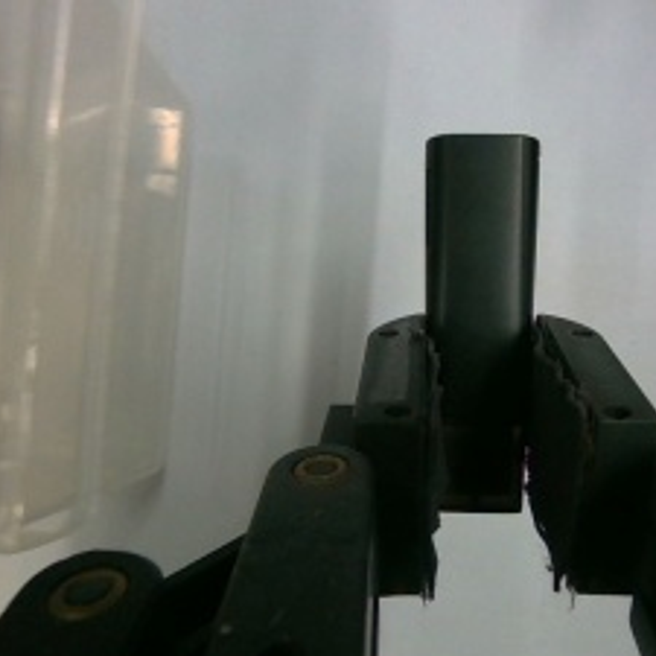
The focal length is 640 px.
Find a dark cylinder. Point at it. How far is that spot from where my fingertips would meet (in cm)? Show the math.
Where the fingertips would meet: pixel (474, 392), depth ≈ 11.4 cm
Dark cylinder: pixel (482, 167), depth ≈ 8.7 cm
Ahead = object depth − fingertip depth = 8.7 − 11.4 = -2.7 cm
Right of the fingertips ≈ -0.1 cm
Down from the fingertips ≈ -3.3 cm
Distance = √(ahead² + right² + down²) = √((-2.7)² + (-0.1)² + (-3.3)²) = 4.3 cm
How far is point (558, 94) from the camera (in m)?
0.21
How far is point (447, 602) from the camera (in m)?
0.20
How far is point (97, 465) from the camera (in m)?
0.21
